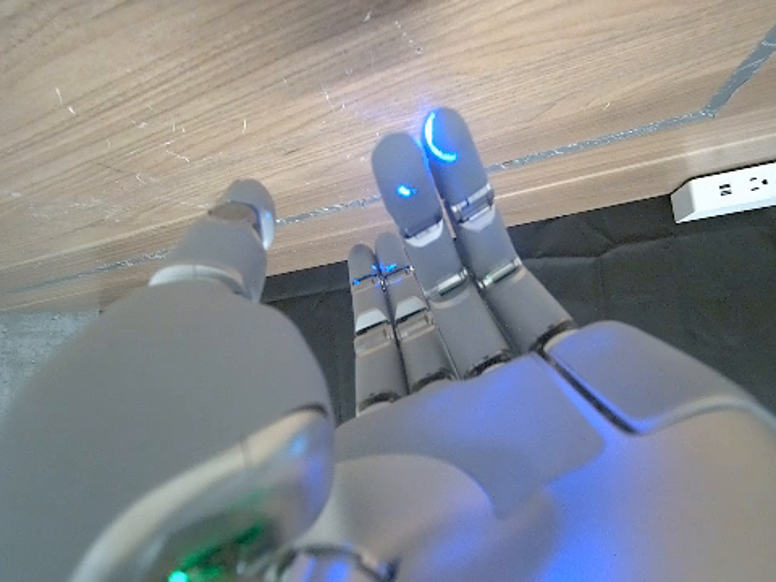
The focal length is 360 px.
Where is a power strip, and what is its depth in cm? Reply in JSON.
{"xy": [767, 185], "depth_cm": 47.9}
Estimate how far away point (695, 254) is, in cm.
55.1
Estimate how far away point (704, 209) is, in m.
0.504
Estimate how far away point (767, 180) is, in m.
0.477
